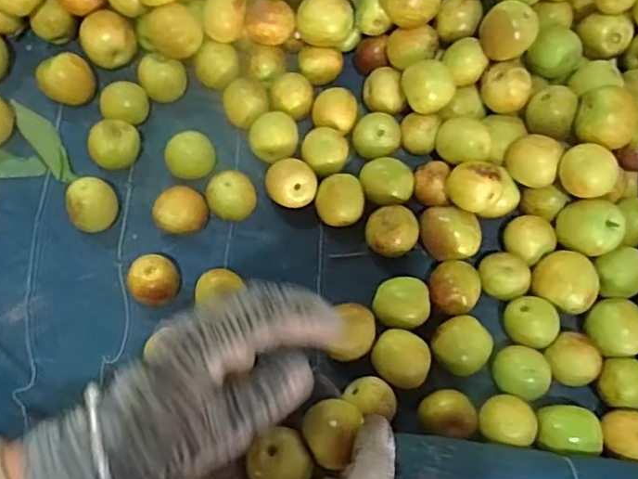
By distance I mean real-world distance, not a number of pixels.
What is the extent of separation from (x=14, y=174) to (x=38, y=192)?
24 mm

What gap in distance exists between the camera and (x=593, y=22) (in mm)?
479

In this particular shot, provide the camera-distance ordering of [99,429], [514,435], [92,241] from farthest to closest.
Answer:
[92,241]
[514,435]
[99,429]

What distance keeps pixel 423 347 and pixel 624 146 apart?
0.692 feet

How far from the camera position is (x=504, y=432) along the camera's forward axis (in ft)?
1.27

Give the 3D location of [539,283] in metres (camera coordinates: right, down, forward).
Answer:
(0.158, 0.032, 0.437)

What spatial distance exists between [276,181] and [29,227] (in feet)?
0.62

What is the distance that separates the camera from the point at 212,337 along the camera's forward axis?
0.28 m

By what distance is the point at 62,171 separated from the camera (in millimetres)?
451

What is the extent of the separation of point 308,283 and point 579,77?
0.850 ft

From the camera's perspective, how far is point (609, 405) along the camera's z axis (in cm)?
41.6

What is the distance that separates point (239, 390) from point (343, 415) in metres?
0.07

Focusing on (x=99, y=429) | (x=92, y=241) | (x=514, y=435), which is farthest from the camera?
(x=92, y=241)

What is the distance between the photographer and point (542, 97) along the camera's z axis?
0.46 meters

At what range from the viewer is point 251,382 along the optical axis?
284 mm

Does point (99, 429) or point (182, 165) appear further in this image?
point (182, 165)

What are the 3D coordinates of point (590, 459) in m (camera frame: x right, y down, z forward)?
(0.173, 0.140, 0.387)

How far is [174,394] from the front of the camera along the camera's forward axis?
0.27m

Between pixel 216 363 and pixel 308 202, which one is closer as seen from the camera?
pixel 216 363

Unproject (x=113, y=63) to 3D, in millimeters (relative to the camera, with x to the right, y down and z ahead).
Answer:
(-167, -143, 477)

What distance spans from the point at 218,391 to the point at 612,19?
1.357 feet

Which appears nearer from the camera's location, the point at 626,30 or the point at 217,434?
the point at 217,434

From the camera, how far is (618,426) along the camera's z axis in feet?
1.32
